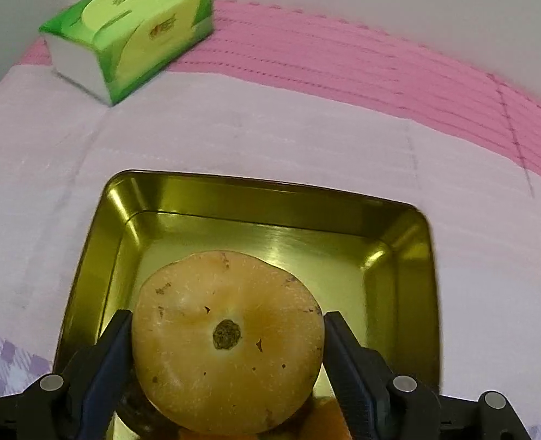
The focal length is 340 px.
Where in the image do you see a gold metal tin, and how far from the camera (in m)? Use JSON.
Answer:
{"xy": [400, 234], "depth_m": 0.188}

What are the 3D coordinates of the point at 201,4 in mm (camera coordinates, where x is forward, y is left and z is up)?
(250, 55, 193)

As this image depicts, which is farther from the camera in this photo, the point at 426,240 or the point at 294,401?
the point at 426,240

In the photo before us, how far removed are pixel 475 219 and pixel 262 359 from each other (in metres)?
0.23

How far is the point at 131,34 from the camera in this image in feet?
0.68

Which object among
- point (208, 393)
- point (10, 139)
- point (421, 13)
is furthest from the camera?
point (421, 13)

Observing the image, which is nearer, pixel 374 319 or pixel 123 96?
pixel 374 319

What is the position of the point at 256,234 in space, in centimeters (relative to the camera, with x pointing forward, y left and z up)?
(20.3, 0.9, -0.9)

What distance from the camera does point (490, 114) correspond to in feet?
0.99

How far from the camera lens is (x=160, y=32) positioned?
0.23 meters

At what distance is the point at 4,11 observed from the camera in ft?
1.02

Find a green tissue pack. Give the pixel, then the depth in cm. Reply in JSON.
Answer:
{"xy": [131, 34], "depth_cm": 20.6}

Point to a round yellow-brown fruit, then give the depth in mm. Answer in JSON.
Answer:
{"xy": [225, 342], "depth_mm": 91}

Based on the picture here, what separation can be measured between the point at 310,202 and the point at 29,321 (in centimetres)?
18.2

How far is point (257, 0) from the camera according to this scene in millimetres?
325

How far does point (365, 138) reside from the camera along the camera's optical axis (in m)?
0.26

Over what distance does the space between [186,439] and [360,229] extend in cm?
15.0

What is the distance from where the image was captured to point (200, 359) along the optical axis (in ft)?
0.29

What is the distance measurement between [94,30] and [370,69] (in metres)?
0.25

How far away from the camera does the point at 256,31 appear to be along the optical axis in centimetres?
30.3
